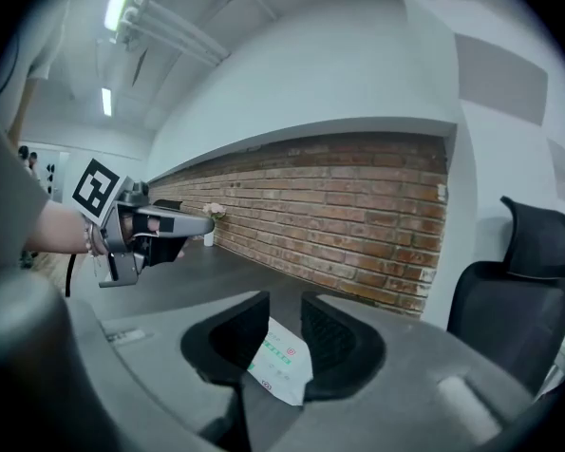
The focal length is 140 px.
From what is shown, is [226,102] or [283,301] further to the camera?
[226,102]

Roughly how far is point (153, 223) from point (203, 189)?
1234mm

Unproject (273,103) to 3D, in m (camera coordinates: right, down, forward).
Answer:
(-0.052, -0.622, 0.592)

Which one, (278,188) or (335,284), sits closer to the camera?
(335,284)

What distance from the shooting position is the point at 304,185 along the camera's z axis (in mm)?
660

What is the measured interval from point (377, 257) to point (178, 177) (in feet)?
7.32

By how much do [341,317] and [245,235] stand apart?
844 millimetres

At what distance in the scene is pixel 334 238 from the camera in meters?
0.58

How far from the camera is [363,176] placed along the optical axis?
0.51m

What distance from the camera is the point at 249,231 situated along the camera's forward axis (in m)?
0.85

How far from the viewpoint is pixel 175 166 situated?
135.7 centimetres

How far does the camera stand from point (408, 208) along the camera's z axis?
42.1 cm

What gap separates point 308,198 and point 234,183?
56.9 centimetres

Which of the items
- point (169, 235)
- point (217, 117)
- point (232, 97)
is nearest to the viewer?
point (169, 235)

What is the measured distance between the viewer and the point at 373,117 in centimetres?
36.5

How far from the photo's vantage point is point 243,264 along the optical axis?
0.74 m

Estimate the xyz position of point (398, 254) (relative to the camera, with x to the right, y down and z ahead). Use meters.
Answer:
(0.431, 0.108, 0.441)

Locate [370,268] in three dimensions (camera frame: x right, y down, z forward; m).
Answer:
(0.345, 0.168, 0.496)

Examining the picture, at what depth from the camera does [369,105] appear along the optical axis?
0.36 meters

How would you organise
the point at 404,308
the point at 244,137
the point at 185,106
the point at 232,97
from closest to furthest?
the point at 404,308, the point at 244,137, the point at 232,97, the point at 185,106

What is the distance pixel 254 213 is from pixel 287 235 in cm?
25.2

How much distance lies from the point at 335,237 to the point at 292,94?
0.70m

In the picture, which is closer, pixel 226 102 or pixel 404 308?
pixel 404 308
